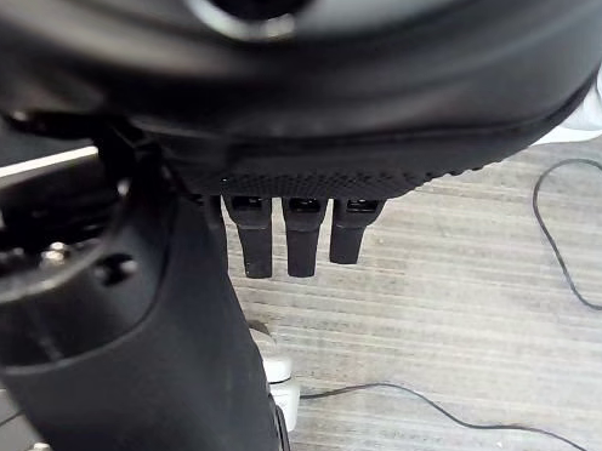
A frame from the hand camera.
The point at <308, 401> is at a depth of 645 mm.
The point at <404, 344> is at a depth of 663 mm.
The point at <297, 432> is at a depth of 638 mm.
